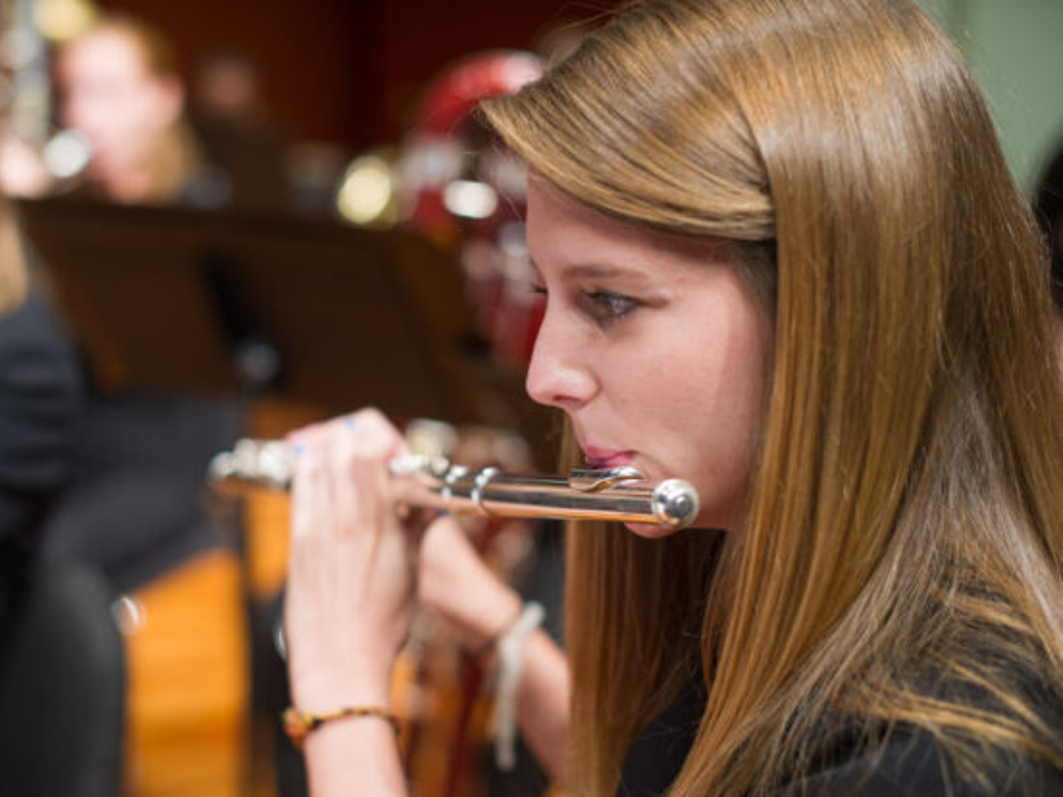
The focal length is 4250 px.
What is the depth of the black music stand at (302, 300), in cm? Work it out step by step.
Edge pixels: (22, 205), (512, 417)
Physical size ≈ 33.3 cm
Apparent size = √((512 - 22)² + (417 - 205)²) = 534 px
Distance = focal length · physical size / apparent size = 4250 · 33.3 / 534 = 265.0 cm
